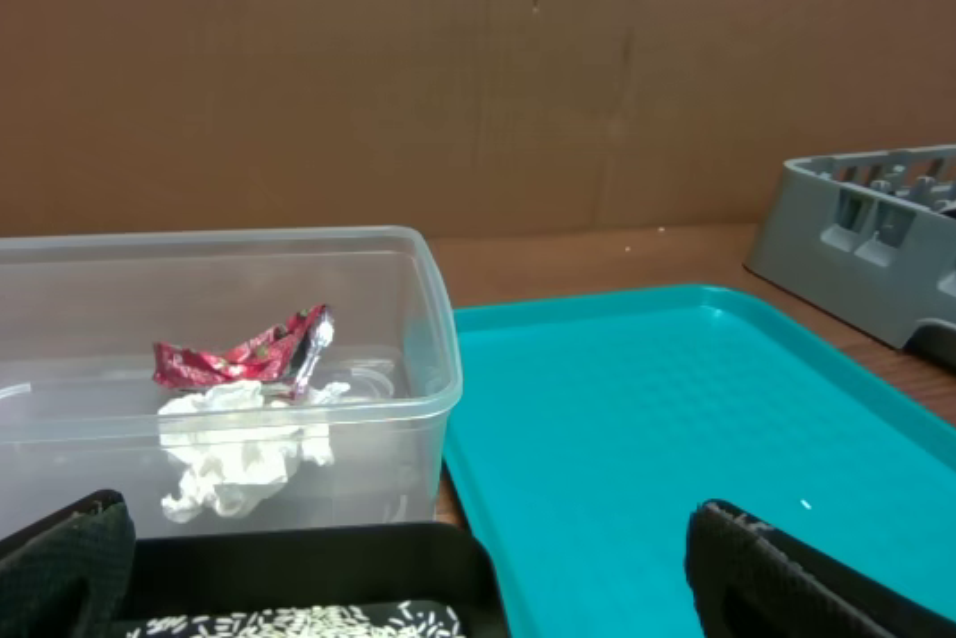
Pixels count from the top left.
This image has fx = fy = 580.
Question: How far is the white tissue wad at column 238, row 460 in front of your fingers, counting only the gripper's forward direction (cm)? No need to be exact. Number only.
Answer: 11

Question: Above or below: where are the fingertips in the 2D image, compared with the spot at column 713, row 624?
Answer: above

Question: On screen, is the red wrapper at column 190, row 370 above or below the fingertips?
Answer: above

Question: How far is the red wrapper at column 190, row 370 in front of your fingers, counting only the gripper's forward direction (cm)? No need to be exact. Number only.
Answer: 22

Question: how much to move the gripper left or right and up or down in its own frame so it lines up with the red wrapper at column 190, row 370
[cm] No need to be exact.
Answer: 13 left / 11 down

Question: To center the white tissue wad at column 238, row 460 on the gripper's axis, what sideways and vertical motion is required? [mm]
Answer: 69 left / 81 down

